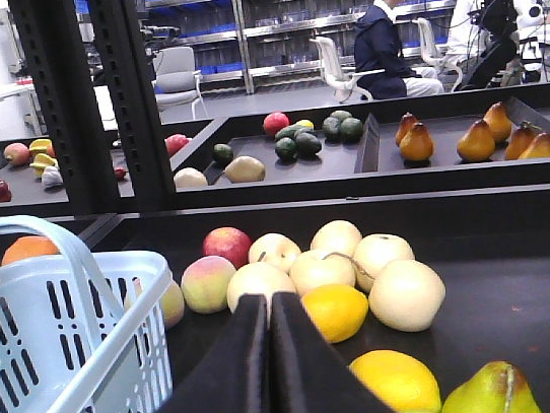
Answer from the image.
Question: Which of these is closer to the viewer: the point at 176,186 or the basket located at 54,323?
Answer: The basket located at 54,323.

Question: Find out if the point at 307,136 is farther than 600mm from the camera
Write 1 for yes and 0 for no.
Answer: 1

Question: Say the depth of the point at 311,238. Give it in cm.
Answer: 83.8cm.

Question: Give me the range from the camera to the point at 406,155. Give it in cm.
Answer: 116.5cm.

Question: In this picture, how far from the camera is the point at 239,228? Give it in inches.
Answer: 33.4in.

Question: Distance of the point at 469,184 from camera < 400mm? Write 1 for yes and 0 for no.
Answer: 0

